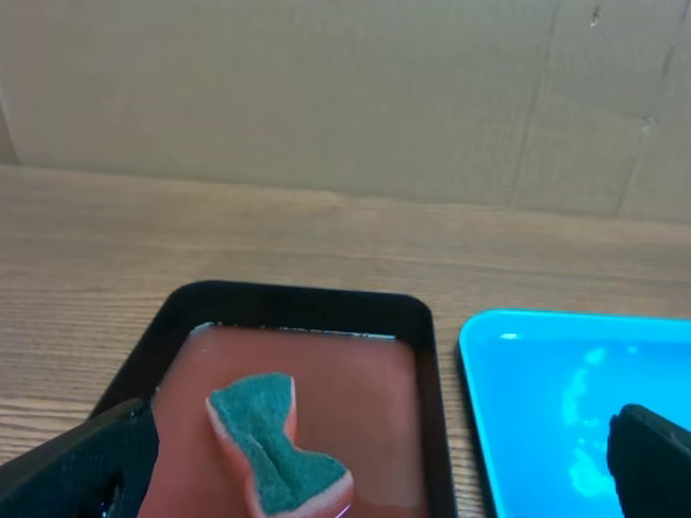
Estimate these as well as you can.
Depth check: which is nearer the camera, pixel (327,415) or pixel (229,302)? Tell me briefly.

Pixel (327,415) is closest.

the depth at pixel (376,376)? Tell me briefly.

The depth is 33.0 cm.

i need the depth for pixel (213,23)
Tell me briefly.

I'd say 54.2 cm.

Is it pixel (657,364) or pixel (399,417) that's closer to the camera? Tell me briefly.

The closer one is pixel (399,417).

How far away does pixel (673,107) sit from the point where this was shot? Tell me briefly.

Roughly 52.6 cm.

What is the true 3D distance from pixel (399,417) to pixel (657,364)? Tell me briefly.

Roughly 21.5 cm.

